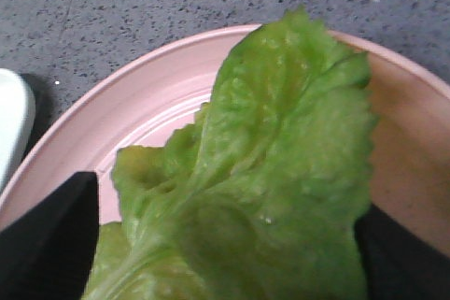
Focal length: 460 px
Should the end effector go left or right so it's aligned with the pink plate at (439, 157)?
right
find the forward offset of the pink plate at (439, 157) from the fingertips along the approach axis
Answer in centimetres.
2.6 centimeters
